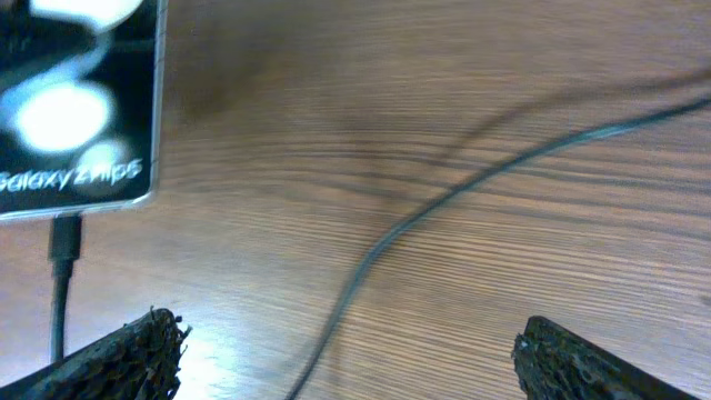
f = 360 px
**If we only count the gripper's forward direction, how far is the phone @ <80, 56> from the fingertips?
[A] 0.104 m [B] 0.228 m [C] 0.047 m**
[A] 0.104 m

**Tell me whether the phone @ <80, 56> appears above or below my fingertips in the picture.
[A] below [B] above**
[B] above

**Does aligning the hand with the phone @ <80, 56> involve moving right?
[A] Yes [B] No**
[B] No

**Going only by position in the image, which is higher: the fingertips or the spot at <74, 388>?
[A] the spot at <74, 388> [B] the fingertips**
[B] the fingertips

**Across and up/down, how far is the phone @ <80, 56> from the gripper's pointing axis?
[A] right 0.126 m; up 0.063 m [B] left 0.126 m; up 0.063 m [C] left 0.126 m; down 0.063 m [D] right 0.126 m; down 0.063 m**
[B] left 0.126 m; up 0.063 m

